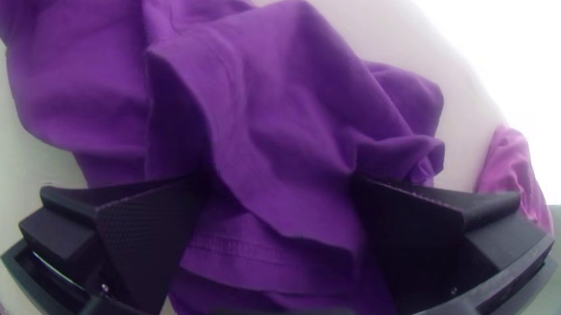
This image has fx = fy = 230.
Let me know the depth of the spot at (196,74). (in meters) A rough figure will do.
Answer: 0.07 m
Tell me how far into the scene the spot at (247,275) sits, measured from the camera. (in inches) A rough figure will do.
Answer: 3 in
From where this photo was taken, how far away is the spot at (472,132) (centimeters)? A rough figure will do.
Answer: 16 cm
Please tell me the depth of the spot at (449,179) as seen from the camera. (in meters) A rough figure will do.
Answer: 0.15 m
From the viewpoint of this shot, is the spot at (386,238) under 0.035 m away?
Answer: No
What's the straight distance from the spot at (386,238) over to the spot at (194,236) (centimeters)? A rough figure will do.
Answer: 8 cm
